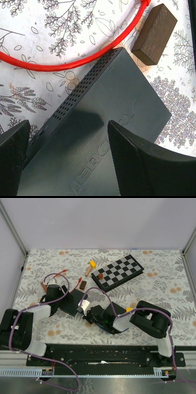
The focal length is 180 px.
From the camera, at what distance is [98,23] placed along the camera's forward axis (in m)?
0.17

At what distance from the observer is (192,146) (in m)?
0.28

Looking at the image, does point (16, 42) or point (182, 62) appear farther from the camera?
point (182, 62)

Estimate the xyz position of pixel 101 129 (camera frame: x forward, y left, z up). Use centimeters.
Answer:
(15.6, -0.2, -2.7)

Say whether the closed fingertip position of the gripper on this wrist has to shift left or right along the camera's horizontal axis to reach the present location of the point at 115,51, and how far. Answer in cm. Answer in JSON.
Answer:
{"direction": "right", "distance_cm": 4.0}

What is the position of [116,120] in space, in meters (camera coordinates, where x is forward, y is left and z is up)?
(0.164, -0.016, -0.020)

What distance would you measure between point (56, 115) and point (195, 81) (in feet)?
0.69

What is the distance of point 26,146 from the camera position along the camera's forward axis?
0.414 ft

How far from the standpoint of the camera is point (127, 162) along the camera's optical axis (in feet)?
0.33

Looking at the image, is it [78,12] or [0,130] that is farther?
[78,12]

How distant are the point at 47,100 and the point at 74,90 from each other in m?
0.03

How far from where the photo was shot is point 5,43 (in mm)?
129

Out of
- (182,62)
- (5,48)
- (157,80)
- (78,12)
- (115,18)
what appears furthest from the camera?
(182,62)

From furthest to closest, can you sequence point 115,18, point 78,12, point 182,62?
point 182,62
point 115,18
point 78,12

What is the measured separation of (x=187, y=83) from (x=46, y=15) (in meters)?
0.20

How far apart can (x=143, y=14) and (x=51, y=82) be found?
130mm

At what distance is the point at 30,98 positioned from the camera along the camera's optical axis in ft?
0.47

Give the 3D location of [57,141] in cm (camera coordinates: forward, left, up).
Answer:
(13.4, 3.2, -3.4)

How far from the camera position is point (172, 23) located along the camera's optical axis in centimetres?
20.9

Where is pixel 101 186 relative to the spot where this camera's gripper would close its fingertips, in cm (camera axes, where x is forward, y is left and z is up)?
(1.4, -2.7, -6.1)

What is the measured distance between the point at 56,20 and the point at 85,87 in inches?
2.56

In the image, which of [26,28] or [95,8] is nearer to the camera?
[26,28]

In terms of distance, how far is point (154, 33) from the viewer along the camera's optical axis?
0.642ft

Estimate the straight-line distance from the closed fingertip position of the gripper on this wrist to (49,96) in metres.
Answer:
0.03

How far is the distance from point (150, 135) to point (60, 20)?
143 millimetres

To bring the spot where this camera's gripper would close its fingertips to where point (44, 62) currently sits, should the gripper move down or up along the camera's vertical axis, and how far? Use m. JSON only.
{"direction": "up", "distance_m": 0.051}

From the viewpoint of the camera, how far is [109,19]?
18.1 cm
